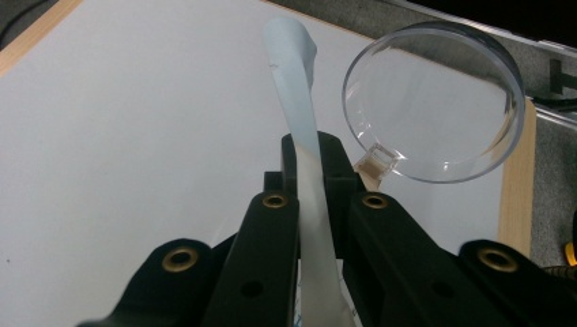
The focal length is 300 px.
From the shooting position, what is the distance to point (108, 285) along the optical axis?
0.753ft

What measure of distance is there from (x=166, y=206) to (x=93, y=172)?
7.6 cm

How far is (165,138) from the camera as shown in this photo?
0.28 m

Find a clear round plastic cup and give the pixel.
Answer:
(436, 102)

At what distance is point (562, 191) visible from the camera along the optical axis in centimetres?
109.5

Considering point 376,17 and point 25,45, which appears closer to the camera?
point 25,45

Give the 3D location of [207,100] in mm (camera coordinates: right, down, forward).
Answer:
(-84, -66, 306)

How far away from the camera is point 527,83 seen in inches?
50.14

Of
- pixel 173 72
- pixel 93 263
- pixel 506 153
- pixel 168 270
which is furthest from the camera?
pixel 173 72

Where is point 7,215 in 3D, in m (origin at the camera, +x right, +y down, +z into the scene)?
(-0.234, 0.043, 0.244)

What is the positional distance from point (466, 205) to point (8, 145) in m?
0.43

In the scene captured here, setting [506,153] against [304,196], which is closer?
[304,196]

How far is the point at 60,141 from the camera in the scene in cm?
27.5

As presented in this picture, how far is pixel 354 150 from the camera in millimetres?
297

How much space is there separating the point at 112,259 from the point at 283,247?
0.23 meters

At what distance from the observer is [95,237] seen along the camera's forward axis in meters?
0.24

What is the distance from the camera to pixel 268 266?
57 millimetres

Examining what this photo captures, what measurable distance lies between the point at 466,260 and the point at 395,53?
0.10 meters
